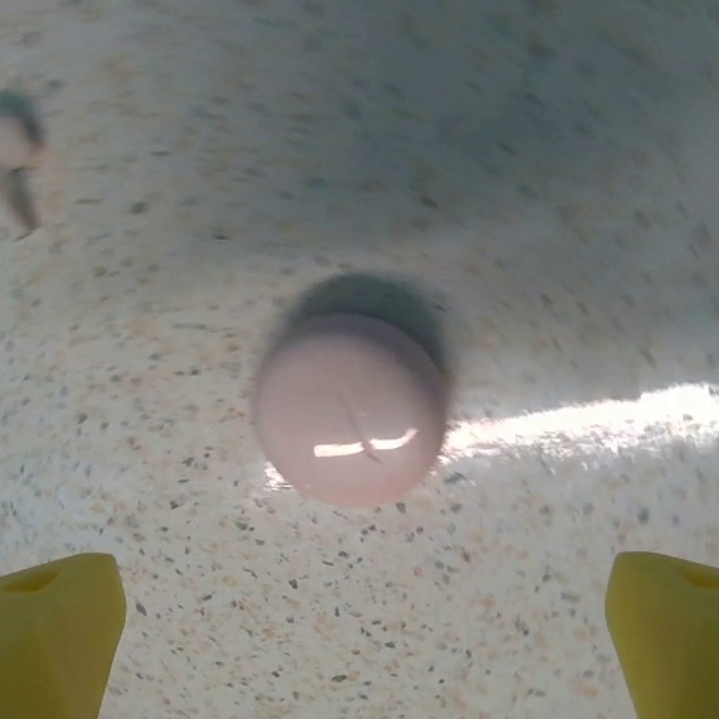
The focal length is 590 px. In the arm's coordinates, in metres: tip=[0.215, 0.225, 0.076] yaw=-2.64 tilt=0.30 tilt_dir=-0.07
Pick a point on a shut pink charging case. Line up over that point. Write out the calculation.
Shut pink charging case: pixel (352, 406)
Going straight down, the gripper lands at: (415, 454)
Error right in the image ~ -0.015 m
Error up in the image ~ 0.010 m
Image right, in the arm's axes = (cos(yaw), sin(yaw)) = (cos(-2.64), sin(-2.64)) = (-0.877, -0.481)
Image up, in the arm's axes = (-sin(yaw), cos(yaw)) = (0.481, -0.877)
Move = error right * image right + error up * image up = -0.015 * (-0.877, -0.481) + 0.010 * (0.481, -0.877) = (0.018, -0.002) m
New position = tip + move = (0.215, 0.225) + (0.018, -0.002) = (0.233, 0.223) m
Length of the move = sqrt(0.018**2 + (-0.002)**2) = 0.018 m
Lined up before the move (within 0.02 m)? 0.018 < 0.02, so yes
